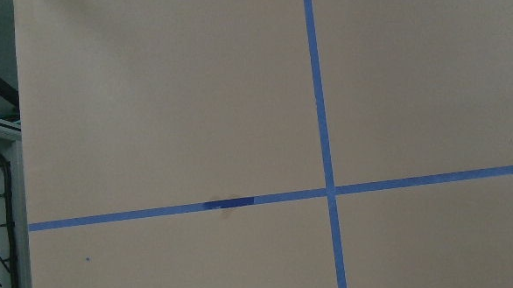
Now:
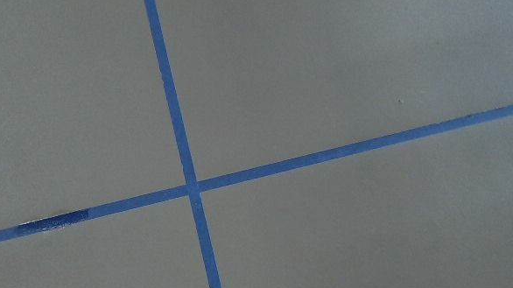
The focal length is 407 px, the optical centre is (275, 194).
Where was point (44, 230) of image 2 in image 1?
[222, 208]
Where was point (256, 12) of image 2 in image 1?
[398, 53]
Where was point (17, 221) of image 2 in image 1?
[204, 199]
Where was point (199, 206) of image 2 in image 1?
[334, 206]
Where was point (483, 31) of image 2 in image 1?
out of view
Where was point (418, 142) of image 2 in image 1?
out of view
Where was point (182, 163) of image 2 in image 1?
[325, 171]
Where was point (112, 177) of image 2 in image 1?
[272, 175]
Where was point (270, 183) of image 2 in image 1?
[392, 195]
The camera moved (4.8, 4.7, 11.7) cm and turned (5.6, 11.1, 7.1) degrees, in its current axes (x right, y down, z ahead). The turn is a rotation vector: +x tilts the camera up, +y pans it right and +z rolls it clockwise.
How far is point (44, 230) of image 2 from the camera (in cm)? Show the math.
Match in image 1: (222, 208)
Lens distortion: small
Corrected for the turn = (222, 208) rotated by (-5.6, -11.1, -7.1) degrees = (143, 262)
Shift in x = 143 - 44 = 99 px
Pixels from centre = 143 - 275 = -132 px
Depth = (focal length × move right - pixels from centre × move ahead) / shift = (407 × 4.8 - (-132) × 11.7) / 99 = (1953.6 - (-1544.4)) / 99 = 3498 / 99 = 35.3 cm
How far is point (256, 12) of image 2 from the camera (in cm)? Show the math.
Match in image 1: (398, 53)
Lens distortion: small
Corrected for the turn = (398, 53) rotated by (-5.6, -11.1, -7.1) degrees = (299, 92)
Shift in y = 92 - 12 = 80 px
Pixels from centre = 92 - 194 = -102 px
Depth = (focal length × move down - pixels from centre × move ahead) / shift = (407 × 4.7 - (-102) × 11.7) / 80 = (1912.9 - (-1193.4)) / 80 = 3106.3 / 80 = 38.8 cm
